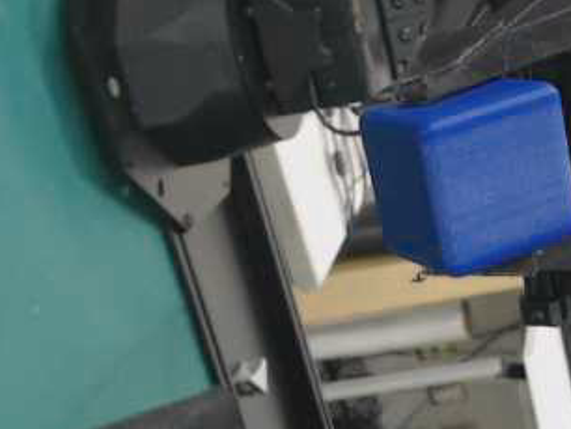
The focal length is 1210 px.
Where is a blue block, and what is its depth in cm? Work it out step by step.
Position in the image: (469, 168)
Endpoints: (378, 200), (568, 159)
Size in pixels = sqrt((568 - 378)**2 + (200 - 159)**2) = 194 px
True size ~ 4.8 cm
Depth = focal length * true size / size in pixels = 1210 * 4.8 / 194 = 29.9 cm
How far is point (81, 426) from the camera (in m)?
0.64
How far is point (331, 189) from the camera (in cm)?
109.4
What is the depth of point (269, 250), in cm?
85.4
